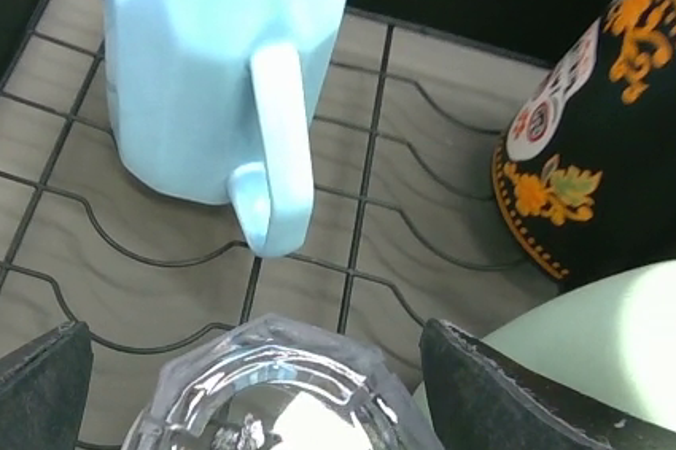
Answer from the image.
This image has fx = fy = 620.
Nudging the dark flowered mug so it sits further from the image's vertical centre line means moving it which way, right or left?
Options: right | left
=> right
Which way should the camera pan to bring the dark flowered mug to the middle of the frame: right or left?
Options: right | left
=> right
